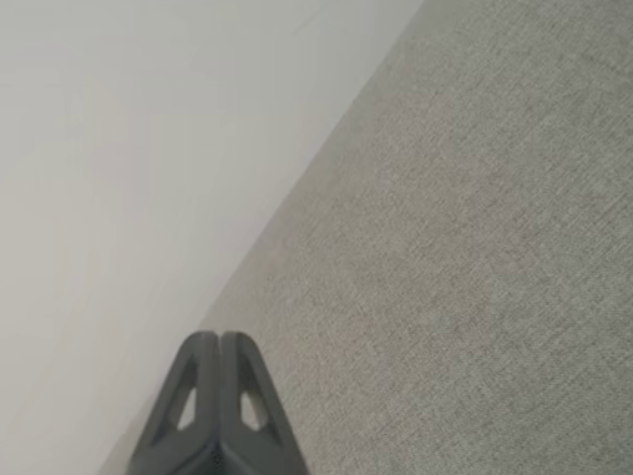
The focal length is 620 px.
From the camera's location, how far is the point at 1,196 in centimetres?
55.8

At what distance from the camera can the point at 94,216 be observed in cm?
58.9

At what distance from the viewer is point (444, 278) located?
0.25 m

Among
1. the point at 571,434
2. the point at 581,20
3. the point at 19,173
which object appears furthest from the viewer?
the point at 19,173

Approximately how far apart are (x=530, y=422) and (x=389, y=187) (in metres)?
0.15

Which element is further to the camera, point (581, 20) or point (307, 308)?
point (307, 308)

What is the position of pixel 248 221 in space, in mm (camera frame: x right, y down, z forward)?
(-74, -17, 660)

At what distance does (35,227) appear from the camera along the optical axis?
1.879 ft

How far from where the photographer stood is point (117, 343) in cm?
66.2

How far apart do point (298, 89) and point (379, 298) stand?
36.5 centimetres

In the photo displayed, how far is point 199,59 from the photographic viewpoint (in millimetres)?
565

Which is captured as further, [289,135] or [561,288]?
[289,135]

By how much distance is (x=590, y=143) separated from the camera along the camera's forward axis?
22.1 centimetres

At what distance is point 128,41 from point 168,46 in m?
0.04

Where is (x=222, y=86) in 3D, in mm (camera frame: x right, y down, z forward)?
(-90, -144, 582)

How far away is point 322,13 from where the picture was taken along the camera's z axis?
0.57 m

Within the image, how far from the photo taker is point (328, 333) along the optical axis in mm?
304

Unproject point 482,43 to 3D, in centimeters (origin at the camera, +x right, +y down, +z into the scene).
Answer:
(7.7, -9.1, 30.6)

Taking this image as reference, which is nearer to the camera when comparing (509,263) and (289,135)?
(509,263)

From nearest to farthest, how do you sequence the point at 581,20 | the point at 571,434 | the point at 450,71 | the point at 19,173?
the point at 571,434, the point at 581,20, the point at 450,71, the point at 19,173

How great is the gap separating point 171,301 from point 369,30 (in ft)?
1.13

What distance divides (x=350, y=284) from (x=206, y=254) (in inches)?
14.92

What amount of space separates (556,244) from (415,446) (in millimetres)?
84
